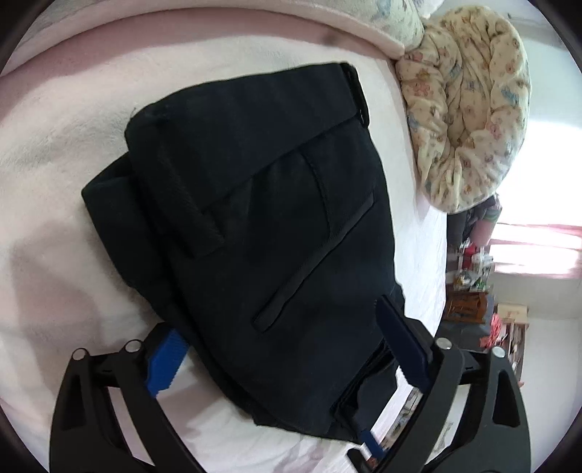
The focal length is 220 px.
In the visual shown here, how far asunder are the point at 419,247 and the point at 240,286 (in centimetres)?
46.3

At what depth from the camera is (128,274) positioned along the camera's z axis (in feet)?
0.261

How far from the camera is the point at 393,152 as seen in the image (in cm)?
30.4

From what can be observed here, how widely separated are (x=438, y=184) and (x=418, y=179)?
0.178ft

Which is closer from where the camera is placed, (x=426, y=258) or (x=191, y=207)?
(x=191, y=207)

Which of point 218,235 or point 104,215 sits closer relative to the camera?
point 104,215

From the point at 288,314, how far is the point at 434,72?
497mm

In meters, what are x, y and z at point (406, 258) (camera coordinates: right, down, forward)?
(0.219, 0.038, 0.381)

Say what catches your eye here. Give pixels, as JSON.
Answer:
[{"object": "quilt", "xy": [469, 109]}]

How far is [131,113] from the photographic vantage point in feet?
0.290

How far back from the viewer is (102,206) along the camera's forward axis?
0.066m

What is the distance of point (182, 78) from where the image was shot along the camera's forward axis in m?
0.104

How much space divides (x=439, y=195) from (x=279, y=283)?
410mm

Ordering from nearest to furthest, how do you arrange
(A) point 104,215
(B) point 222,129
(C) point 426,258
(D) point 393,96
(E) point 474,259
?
(A) point 104,215
(B) point 222,129
(D) point 393,96
(C) point 426,258
(E) point 474,259

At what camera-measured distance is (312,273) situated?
0.153m

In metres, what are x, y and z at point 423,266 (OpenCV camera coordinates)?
(0.350, 0.073, 0.509)

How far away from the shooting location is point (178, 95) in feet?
0.258

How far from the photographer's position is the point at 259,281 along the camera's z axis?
124 mm
